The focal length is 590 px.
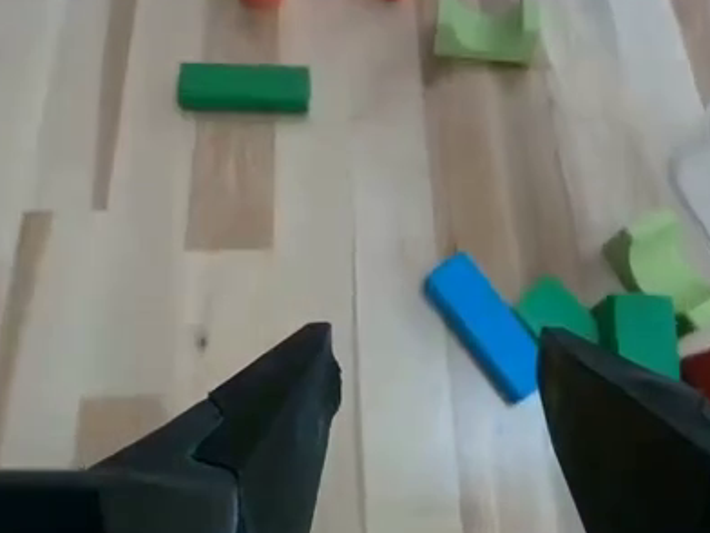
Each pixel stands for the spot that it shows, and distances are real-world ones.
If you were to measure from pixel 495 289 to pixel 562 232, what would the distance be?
2.06 inches

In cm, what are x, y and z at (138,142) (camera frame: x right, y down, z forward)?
(-12.3, -7.1, 33.6)

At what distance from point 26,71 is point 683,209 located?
15.50 inches

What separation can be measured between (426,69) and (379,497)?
0.24 m

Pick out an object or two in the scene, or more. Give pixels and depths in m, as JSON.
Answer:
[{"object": "blue bar", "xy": [480, 321], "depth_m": 0.284}]

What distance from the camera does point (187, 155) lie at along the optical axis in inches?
13.11

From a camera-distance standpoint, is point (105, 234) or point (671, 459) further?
point (105, 234)

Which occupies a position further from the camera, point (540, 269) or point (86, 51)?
point (86, 51)

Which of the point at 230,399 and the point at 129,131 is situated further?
the point at 129,131

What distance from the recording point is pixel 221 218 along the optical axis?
31.9 centimetres

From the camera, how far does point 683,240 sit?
315 millimetres

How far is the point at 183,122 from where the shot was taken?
0.34 m

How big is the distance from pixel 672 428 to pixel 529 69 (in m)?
0.33

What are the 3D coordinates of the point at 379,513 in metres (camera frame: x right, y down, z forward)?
(0.011, 0.112, 0.267)

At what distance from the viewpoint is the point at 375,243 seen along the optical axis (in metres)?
0.31

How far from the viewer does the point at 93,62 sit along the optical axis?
0.35 meters

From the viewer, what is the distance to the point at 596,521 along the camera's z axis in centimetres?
8.3

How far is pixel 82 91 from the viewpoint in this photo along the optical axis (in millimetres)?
348
